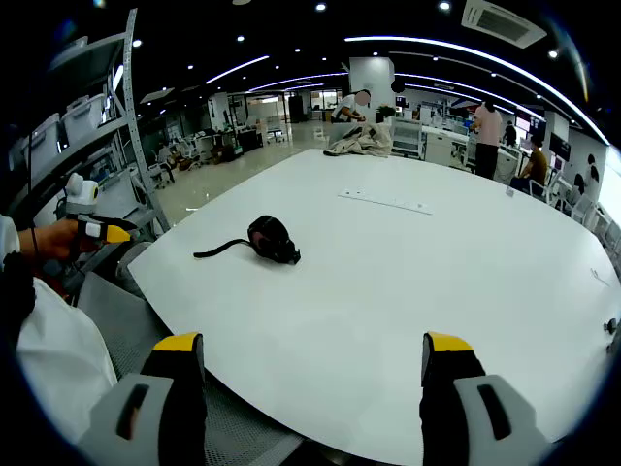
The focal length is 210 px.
* **less depth (point (443, 176) vs point (406, 307)):** point (406, 307)
* **closer one (point (403, 136), point (298, 249)):** point (298, 249)
* **camera depth of point (369, 223):** 50.6 cm
* **farther target (point (291, 207), point (393, 256)):** point (291, 207)
* **d(point (403, 136), point (298, 249)):** 306.5 cm
